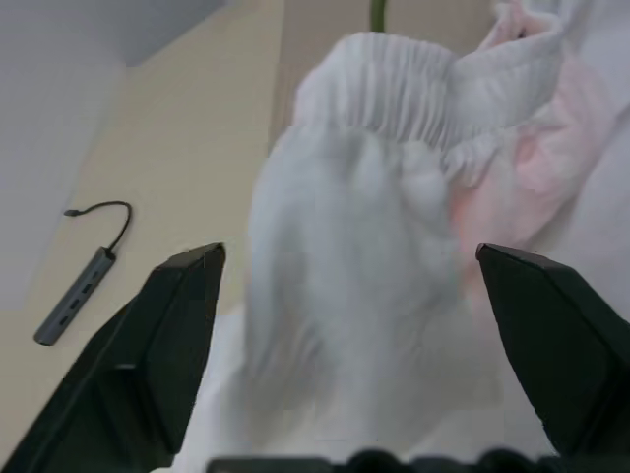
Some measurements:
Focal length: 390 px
What's the depth of point (x=554, y=351) in this frame in inches? Leave out the unit.
2.9
Find the distance between point (x=25, y=280) and the camera. I need it in inches. Leave out the unit.
21.8
Do you think point (x=66, y=211) or point (x=160, y=299) is closer to the camera?
point (x=160, y=299)
Give me the depth of point (x=181, y=278). I need it in inches. Leave out the unit.
3.0
How far away from the viewer does point (x=559, y=447) sit in inches? Leave out the unit.
2.9
distance from camera to point (x=185, y=305) in inches? Leave out the unit.
3.0
